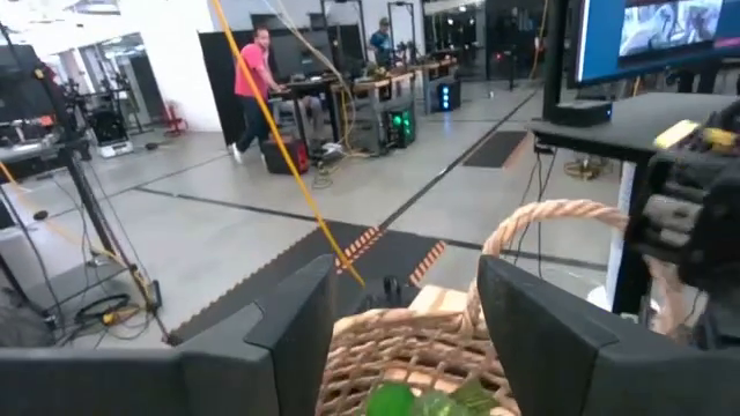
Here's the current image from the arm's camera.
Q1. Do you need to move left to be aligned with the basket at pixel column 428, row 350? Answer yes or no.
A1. no

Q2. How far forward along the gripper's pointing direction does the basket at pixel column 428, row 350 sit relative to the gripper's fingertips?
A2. 13.6 centimetres along the approach axis.

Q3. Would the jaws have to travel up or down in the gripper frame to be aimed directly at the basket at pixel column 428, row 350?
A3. You'd move down.

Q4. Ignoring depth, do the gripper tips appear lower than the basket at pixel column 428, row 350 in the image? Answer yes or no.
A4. No.

